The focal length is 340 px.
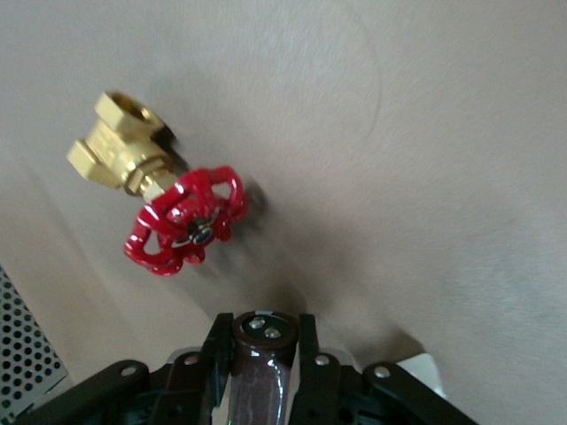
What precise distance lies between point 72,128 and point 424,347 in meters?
0.195

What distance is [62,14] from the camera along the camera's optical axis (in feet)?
0.499

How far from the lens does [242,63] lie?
0.470 ft

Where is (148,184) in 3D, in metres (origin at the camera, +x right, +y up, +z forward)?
(-0.054, 0.013, 0.135)

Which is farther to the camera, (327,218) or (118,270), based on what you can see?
(118,270)

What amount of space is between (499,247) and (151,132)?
0.500ft

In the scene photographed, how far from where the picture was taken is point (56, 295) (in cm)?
18.6

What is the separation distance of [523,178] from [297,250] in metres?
0.096

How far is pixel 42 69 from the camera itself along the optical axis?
15.9 cm

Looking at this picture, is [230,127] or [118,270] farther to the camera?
[118,270]

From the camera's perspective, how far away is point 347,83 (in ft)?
0.453

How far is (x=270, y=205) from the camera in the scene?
0.154m

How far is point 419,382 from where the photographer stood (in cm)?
10.5

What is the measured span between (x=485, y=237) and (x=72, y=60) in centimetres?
19.8

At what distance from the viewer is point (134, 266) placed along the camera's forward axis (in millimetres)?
174

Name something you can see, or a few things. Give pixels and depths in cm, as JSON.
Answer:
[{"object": "dark brown electrolytic capacitor", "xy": [262, 354], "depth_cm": 13.1}, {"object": "red handwheel", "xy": [177, 212], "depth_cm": 11.4}]

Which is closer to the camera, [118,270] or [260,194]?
[260,194]

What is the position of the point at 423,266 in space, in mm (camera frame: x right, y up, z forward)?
(60, -22, 148)
